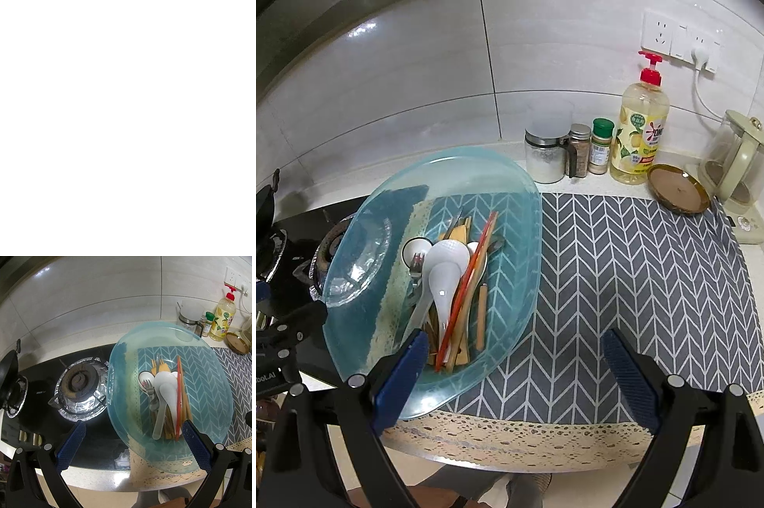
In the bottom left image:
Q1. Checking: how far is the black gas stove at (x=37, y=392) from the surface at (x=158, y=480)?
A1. about 51.6 cm

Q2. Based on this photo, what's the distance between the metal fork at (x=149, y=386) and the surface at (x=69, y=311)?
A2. about 41.1 cm

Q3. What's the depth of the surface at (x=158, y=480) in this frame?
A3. about 19.6 cm

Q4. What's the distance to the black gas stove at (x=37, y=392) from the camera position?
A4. about 39.5 cm

